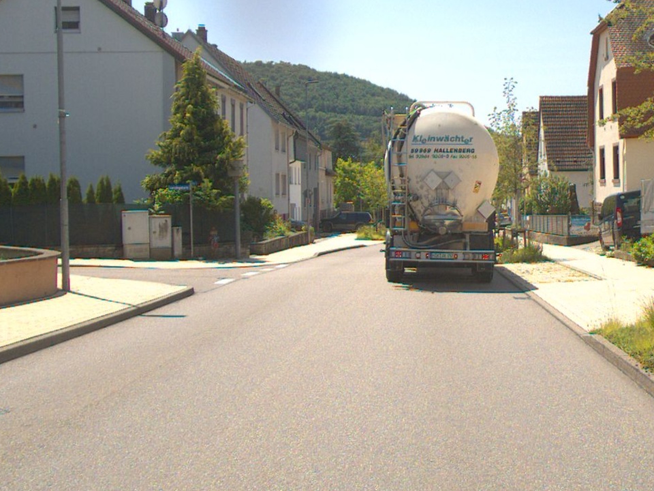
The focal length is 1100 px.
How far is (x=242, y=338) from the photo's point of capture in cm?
1457

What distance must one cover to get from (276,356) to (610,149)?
1596 inches

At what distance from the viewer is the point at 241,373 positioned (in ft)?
36.6

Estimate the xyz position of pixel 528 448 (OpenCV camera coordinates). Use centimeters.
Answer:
(136, 130, 733)

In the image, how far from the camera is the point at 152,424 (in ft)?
28.0

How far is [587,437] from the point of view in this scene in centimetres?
770

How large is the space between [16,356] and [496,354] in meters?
5.26

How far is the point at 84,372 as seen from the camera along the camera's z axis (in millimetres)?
11443

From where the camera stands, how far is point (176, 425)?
8502 millimetres

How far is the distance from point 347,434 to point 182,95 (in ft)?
106

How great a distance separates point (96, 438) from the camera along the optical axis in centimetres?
796

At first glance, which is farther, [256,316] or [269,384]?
[256,316]

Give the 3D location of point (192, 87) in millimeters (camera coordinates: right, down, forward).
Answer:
(-4640, -5248, 39021)

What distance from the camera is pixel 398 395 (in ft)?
31.6

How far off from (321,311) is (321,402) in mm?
8603

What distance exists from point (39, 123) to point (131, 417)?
36.4m

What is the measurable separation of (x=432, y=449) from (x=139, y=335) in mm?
8239

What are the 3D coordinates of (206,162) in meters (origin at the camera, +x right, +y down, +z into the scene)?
(-4.07, -2.70, 38.20)

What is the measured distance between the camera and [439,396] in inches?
379

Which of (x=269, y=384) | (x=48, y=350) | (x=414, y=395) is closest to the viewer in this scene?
(x=414, y=395)

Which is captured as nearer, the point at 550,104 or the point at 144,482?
the point at 144,482

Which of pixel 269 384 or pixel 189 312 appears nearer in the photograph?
pixel 269 384

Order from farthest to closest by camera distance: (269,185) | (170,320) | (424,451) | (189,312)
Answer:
1. (269,185)
2. (189,312)
3. (170,320)
4. (424,451)
